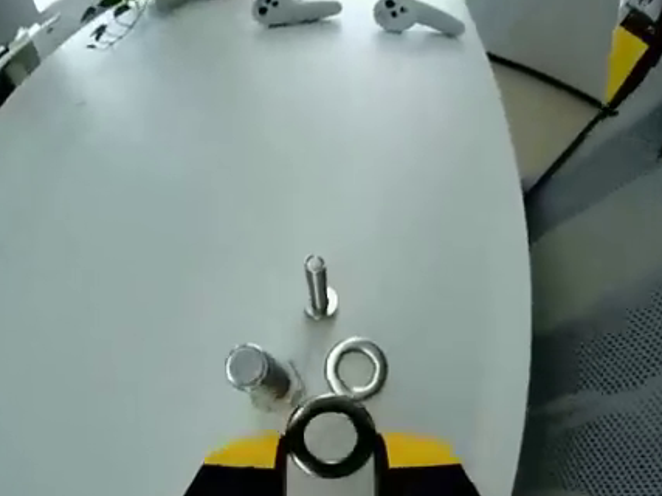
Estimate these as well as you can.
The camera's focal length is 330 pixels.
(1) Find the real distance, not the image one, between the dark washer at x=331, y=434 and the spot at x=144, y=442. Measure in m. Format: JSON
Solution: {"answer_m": 0.121}
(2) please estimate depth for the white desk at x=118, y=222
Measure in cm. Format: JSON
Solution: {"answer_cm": 24.1}
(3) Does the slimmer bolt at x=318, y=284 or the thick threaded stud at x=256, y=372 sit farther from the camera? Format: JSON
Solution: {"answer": "slimmer bolt"}
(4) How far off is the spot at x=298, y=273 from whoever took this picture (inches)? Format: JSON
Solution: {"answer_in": 8.4}
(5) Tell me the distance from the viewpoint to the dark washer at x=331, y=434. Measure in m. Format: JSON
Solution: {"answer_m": 0.163}
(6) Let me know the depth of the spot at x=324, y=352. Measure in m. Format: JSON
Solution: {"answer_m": 0.187}
